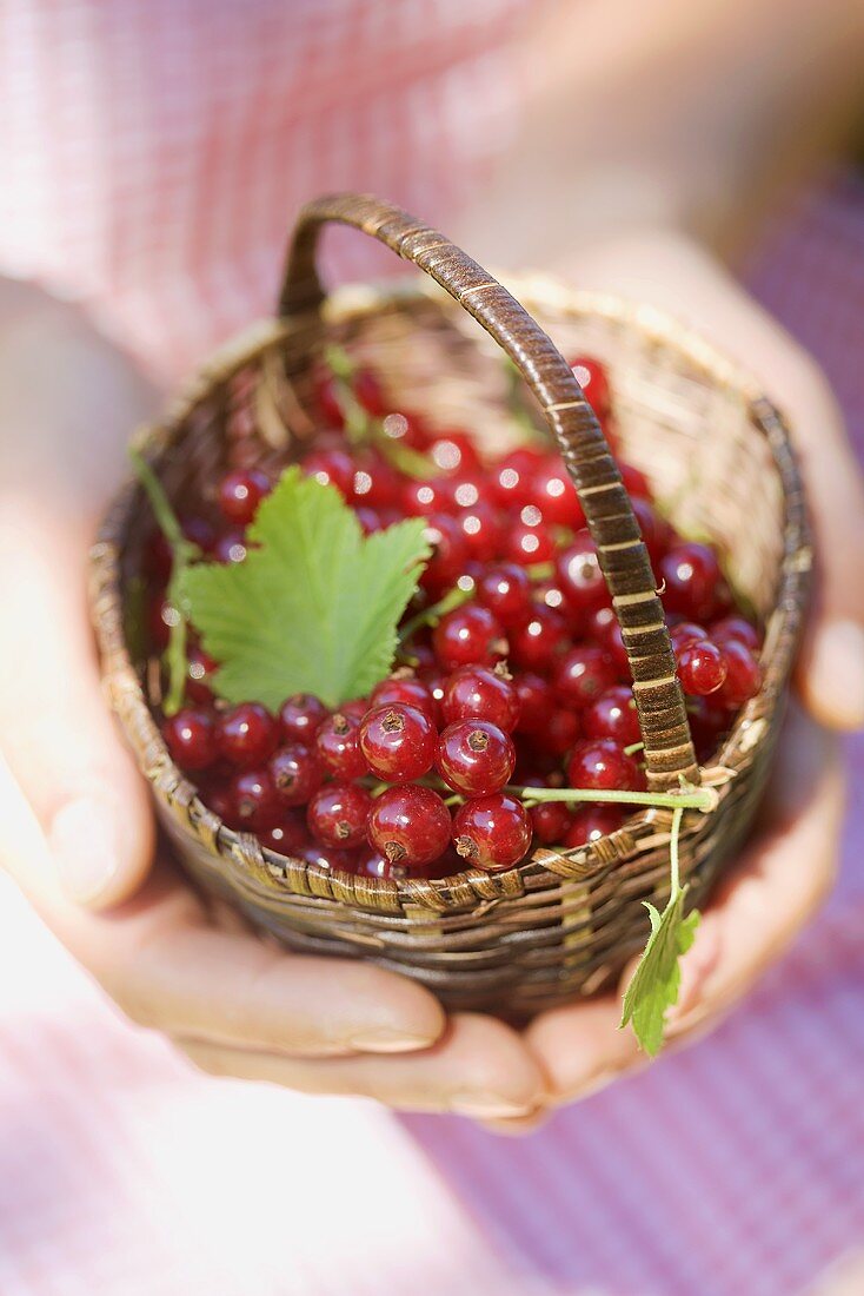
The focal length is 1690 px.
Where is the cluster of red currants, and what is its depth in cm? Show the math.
Location: (462, 665)
Edges: (203, 794), (705, 546)
Size in pixels = sqrt((705 - 203)^2 + (794 - 546)^2) = 560 px
Actual size ≈ 8.3 cm
Depth = focal length * actual size / size in pixels = 1690 * 8.3 / 560 = 25.0 cm
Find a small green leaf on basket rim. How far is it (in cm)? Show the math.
Location: (306, 599)
Edges: (213, 676), (423, 518)
Size in pixels = sqrt((423 - 213)^2 + (676 - 518)^2) = 263 px
Actual size ≈ 4.0 cm
Depth = focal length * actual size / size in pixels = 1690 * 4.0 / 263 = 25.7 cm
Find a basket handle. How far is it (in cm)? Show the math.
Location: (564, 427)
Edges: (351, 193), (698, 779)
Size in pixels = sqrt((698 - 351)^2 + (779 - 193)^2) = 681 px
Actual size ≈ 8.6 cm
Depth = focal length * actual size / size in pixels = 1690 * 8.6 / 681 = 21.3 cm
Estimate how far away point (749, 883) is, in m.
0.278
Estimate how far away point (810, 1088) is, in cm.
33.9
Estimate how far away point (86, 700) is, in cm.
25.8
